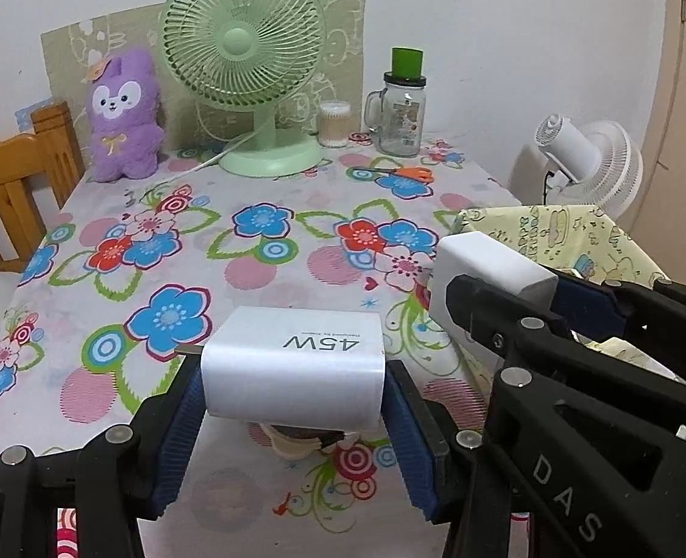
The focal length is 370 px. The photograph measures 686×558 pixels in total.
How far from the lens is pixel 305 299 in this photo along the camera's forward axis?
34.8cm

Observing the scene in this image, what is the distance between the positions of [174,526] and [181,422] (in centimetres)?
16.9

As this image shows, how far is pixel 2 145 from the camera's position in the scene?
0.447 m

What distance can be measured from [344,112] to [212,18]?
0.997 ft

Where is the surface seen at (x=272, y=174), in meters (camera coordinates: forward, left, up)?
(0.539, 0.104, 0.158)

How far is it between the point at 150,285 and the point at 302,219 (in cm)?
19.9

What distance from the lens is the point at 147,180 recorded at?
529 millimetres

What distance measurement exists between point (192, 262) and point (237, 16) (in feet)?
0.981

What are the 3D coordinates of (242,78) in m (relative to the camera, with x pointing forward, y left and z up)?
(0.407, 0.119, 0.251)

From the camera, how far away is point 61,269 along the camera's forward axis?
1.164 ft

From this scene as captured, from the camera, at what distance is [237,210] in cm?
46.6

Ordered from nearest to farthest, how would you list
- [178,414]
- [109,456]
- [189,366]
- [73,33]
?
1. [109,456]
2. [178,414]
3. [189,366]
4. [73,33]

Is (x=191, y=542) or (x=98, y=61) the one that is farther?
(x=98, y=61)

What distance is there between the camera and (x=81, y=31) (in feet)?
1.376

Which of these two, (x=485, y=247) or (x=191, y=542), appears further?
(x=191, y=542)

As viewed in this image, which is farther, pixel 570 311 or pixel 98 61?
pixel 98 61

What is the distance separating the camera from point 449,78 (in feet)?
2.267

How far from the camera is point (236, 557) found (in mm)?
174

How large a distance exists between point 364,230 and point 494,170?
0.609m

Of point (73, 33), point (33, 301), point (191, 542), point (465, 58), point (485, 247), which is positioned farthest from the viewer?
point (465, 58)

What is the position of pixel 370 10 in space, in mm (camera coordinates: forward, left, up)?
(561, -68, 493)

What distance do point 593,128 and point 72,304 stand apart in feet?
3.508

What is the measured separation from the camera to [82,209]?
1.498 ft
